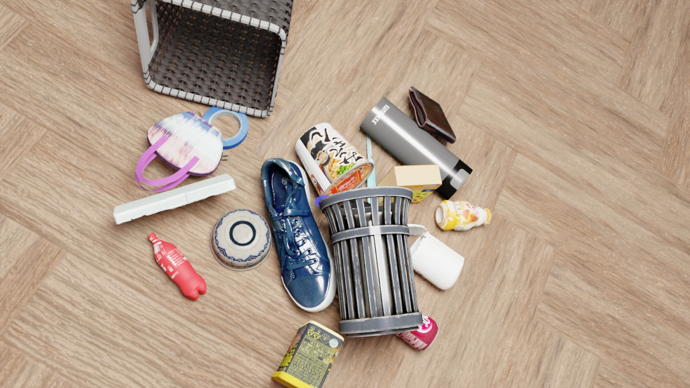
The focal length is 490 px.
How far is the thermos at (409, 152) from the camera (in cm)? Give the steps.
Opposite edges: (370, 111), (461, 185)
Actual size parallel to the image plane ≈ 24.5 cm
Apparent size = sqrt((461 - 370)^2 + (185 - 111)^2) = 117 px
Depth = focal length * actual size / apparent size = 490 * 24.5 / 117 = 102.6 cm
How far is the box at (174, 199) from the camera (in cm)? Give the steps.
Opposite edges: (113, 216), (233, 180)
Actual size parallel to the image plane ≈ 21.9 cm
Apparent size = sqrt((233 - 113)^2 + (216 - 180)^2) = 125 px
Depth = focal length * actual size / apparent size = 490 * 21.9 / 125 = 85.8 cm
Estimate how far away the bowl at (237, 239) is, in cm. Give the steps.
Opposite edges: (210, 239), (272, 239)
Actual size parallel to the image plane ≈ 11.3 cm
Apparent size = 272 - 210 = 62 px
Depth = focal length * actual size / apparent size = 490 * 11.3 / 62 = 89.3 cm
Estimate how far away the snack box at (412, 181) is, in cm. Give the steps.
Opposite edges: (377, 185), (441, 183)
Actual size parallel to the image plane ≈ 12.7 cm
Apparent size = sqrt((441 - 377)^2 + (185 - 183)^2) = 64 px
Depth = focal length * actual size / apparent size = 490 * 12.7 / 64 = 97.2 cm
